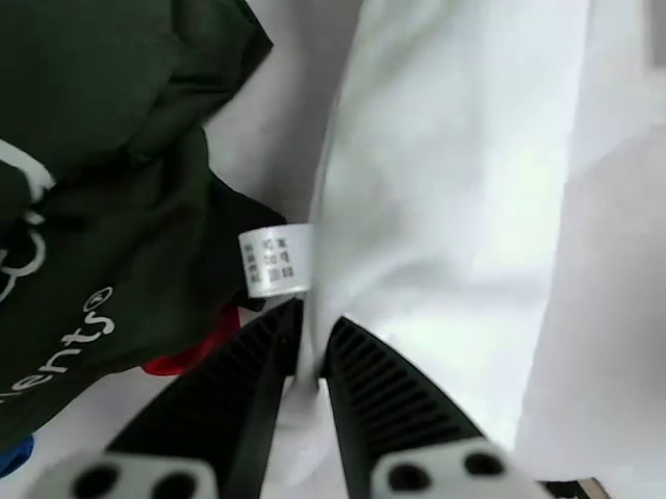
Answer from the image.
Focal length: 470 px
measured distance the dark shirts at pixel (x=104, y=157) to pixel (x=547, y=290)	7.1 in.
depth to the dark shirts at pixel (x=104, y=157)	5.6 in.
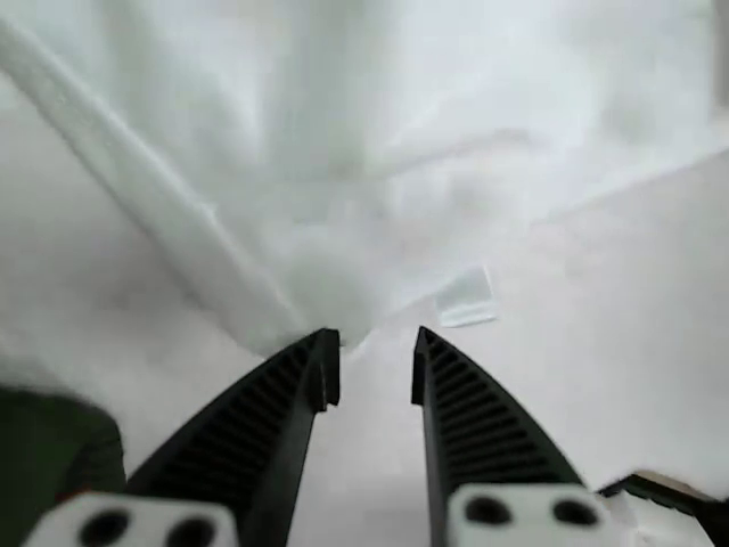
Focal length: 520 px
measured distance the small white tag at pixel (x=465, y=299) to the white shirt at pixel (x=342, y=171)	2.1 in.
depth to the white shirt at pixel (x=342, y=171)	4.9 in.
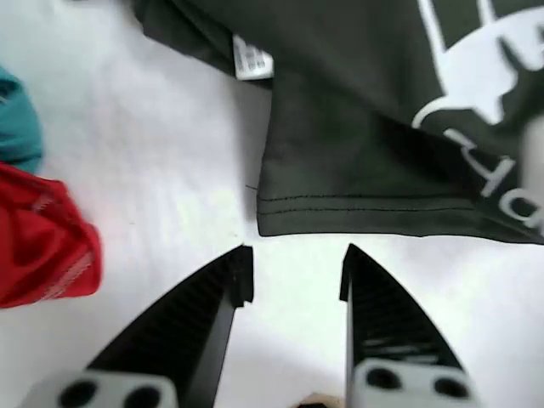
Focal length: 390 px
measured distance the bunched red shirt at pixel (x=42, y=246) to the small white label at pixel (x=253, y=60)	4.4 in.
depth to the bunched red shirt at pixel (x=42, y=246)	6.3 in.
